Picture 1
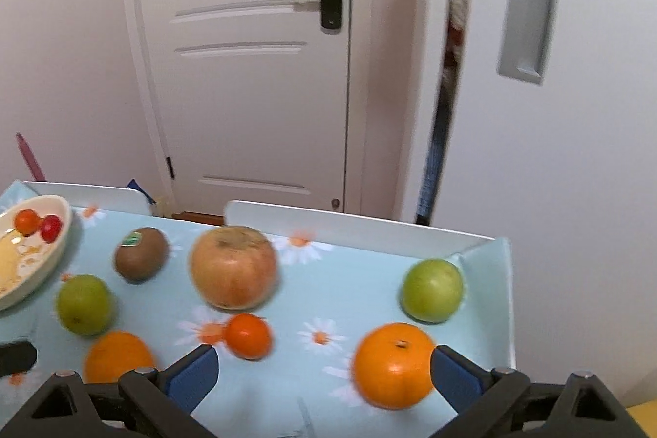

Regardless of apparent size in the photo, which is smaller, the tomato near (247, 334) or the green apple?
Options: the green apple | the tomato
the tomato
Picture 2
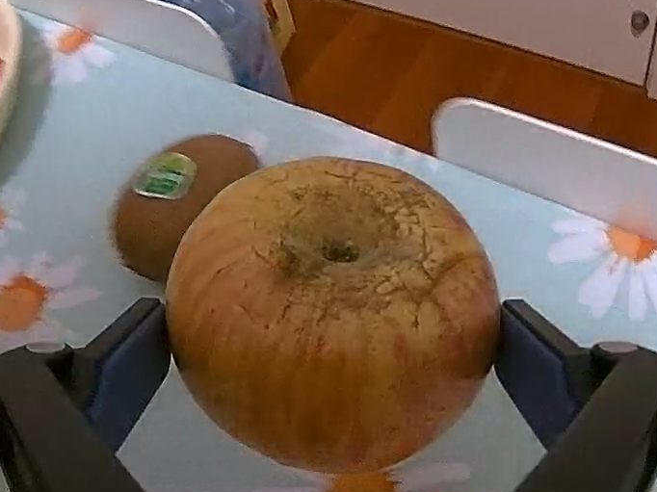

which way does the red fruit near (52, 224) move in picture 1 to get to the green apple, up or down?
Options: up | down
down
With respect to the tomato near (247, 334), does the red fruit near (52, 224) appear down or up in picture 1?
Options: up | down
up
